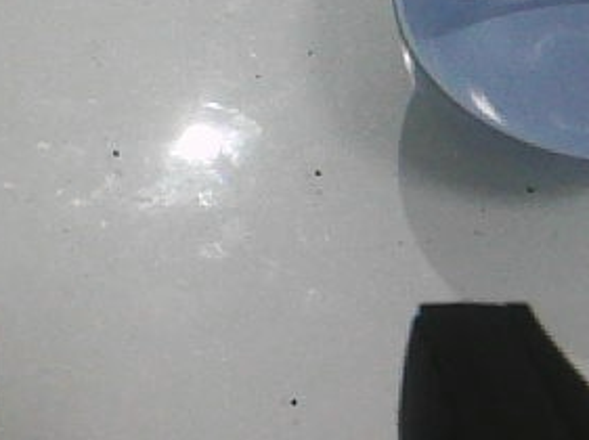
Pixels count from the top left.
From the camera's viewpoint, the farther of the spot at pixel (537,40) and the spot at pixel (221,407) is the spot at pixel (537,40).
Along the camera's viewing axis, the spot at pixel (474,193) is thirty-nine centimetres out.
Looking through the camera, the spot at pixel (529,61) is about forty-one centimetres away.
